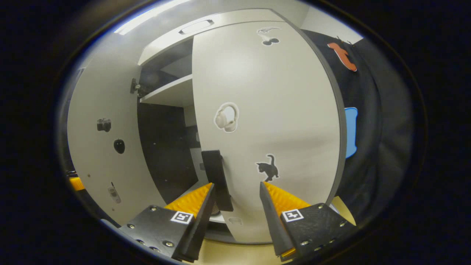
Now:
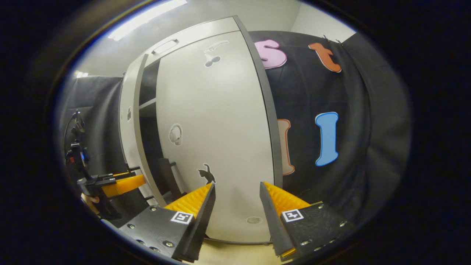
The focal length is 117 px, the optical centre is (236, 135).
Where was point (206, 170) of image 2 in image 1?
[270, 162]
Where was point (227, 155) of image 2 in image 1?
[298, 142]
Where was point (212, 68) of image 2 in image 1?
[272, 47]
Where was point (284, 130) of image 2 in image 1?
hidden
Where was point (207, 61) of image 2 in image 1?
[264, 40]
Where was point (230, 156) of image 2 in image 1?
[302, 143]
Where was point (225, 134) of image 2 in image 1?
[297, 118]
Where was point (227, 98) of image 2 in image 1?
[297, 79]
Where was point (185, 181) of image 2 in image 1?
[233, 177]
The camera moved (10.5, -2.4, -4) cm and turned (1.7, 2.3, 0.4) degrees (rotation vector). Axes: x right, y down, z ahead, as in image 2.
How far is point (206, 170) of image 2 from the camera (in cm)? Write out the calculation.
Match in image 1: (270, 162)
Lens distortion: too large to triangulate
Depth ≈ 21.8 cm
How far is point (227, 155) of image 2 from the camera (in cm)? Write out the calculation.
Match in image 1: (298, 142)
Lens distortion: too large to triangulate
Depth ≈ 20.5 cm
